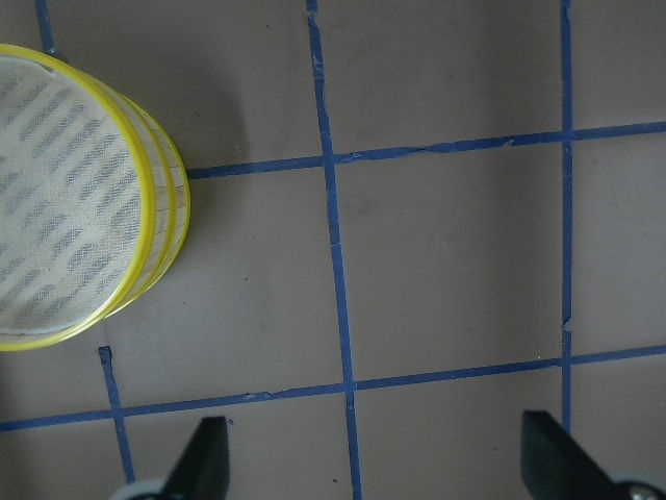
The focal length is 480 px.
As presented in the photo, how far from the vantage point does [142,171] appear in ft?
1.124

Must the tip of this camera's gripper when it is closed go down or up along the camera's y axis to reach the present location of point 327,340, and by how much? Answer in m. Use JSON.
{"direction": "down", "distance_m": 0.036}

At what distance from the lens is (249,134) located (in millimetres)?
460

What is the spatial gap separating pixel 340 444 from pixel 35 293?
33.3 cm

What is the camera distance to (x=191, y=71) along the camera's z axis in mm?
447

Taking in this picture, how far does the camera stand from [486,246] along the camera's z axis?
0.490 meters

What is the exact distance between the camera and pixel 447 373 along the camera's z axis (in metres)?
0.516

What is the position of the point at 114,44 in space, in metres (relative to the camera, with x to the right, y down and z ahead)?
(-0.200, -0.187, 0.439)

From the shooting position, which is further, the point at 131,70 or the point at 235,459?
the point at 235,459

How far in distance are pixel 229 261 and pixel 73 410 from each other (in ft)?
0.754

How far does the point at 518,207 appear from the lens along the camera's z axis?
19.04 inches

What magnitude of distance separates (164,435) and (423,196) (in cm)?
36.8

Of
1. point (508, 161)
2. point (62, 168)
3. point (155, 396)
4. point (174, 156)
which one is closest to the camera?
point (62, 168)

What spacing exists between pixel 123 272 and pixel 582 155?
437 millimetres

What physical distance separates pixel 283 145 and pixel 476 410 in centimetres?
34.7

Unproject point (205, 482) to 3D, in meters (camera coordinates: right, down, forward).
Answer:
(-0.032, 0.058, 0.121)

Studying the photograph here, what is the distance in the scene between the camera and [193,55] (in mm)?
445

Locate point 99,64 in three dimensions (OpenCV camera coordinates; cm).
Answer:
(-21.6, -17.0, 44.1)

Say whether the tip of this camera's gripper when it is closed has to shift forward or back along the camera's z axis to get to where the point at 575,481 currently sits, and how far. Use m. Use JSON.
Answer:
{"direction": "back", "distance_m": 0.048}

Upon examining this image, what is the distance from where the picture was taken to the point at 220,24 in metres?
0.441

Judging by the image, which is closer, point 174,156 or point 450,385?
point 174,156

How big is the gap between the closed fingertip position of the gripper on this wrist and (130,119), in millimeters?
290

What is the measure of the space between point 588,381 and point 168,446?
459 mm

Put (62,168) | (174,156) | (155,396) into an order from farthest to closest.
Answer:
(155,396) → (174,156) → (62,168)

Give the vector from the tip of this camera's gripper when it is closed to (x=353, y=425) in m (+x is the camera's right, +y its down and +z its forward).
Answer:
(0.008, 0.132, 0.362)

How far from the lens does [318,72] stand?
45.2 cm

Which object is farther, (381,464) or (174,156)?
(381,464)
